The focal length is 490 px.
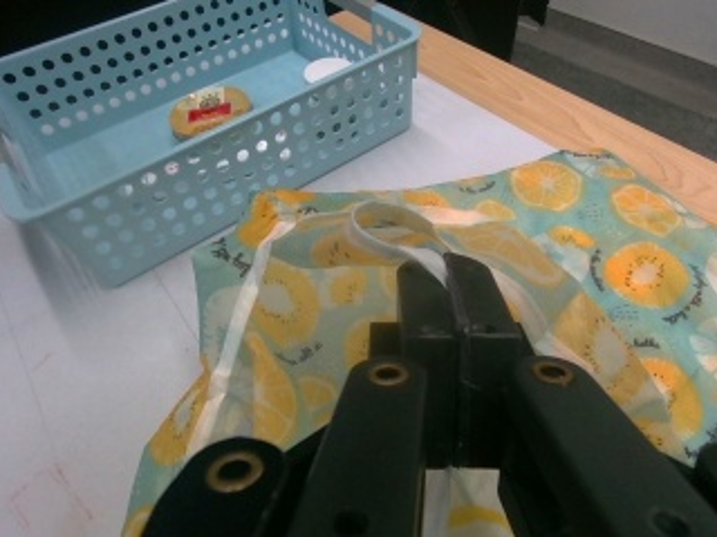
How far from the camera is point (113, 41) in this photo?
432 millimetres

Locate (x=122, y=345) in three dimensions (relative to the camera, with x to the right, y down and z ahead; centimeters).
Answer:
(-14.8, 4.9, 31.8)

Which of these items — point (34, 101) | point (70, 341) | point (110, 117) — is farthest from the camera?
point (110, 117)

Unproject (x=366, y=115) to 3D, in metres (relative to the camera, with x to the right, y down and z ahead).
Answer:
(0.007, -0.119, 0.377)

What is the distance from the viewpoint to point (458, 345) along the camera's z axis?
0.080 metres

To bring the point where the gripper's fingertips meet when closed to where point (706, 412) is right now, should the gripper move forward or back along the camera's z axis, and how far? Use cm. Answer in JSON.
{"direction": "forward", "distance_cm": 12.0}

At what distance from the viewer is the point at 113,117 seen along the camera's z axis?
0.464 meters

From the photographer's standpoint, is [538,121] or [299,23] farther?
[299,23]

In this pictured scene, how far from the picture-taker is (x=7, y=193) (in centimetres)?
29.2

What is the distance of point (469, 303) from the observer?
88 millimetres

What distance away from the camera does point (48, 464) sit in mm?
275

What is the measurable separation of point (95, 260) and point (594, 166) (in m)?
0.353

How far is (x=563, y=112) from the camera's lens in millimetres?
438

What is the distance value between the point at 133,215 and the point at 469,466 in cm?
29.1

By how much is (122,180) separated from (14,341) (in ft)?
0.443

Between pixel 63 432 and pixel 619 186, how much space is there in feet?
1.270

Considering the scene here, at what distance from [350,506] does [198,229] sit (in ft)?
1.078

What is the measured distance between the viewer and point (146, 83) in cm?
46.6

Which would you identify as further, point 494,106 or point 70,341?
point 494,106

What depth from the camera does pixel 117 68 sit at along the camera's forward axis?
445 mm

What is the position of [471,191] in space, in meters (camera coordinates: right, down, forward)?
(0.083, -0.056, 0.350)

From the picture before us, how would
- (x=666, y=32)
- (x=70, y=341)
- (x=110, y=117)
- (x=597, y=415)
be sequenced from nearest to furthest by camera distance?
1. (x=597, y=415)
2. (x=70, y=341)
3. (x=110, y=117)
4. (x=666, y=32)

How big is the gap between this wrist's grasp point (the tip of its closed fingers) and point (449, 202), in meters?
0.245

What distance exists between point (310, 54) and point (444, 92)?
152 millimetres

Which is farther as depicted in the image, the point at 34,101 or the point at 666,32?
the point at 666,32

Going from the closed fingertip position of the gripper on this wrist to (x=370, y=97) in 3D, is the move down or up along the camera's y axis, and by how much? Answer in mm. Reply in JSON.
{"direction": "up", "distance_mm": 135}

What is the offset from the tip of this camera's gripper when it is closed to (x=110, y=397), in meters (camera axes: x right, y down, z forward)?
(-0.162, 0.069, 0.184)
